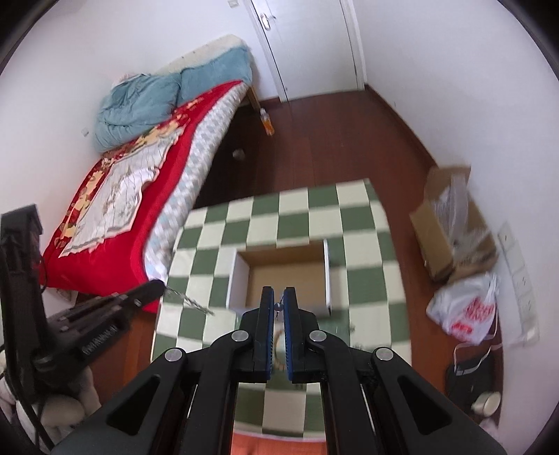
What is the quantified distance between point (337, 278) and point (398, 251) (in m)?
0.60

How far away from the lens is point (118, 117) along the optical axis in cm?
138.9

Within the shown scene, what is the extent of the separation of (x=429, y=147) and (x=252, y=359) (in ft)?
4.64

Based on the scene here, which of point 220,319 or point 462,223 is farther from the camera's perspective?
point 462,223

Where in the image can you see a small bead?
[278, 306]

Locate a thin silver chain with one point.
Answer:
(190, 300)

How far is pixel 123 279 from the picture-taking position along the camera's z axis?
0.60m

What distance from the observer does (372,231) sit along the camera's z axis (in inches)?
17.57

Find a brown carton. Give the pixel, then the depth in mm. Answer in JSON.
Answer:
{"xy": [451, 235], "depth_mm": 693}

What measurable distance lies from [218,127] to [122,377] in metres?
1.60

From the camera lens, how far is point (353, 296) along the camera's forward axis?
38.4 centimetres

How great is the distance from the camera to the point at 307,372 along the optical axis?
0.06 m

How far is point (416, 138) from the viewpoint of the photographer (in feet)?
3.61

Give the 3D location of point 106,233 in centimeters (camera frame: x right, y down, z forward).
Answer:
(-68.4, -1.6, 65.4)

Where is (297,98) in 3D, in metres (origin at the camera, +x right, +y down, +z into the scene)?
(0.217, -1.538, 2.017)

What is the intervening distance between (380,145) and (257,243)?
123.1cm

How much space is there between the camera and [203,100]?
1.35 metres

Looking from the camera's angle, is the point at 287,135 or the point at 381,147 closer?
the point at 381,147

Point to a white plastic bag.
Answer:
(465, 308)

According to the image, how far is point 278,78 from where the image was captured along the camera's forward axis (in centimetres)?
181.5
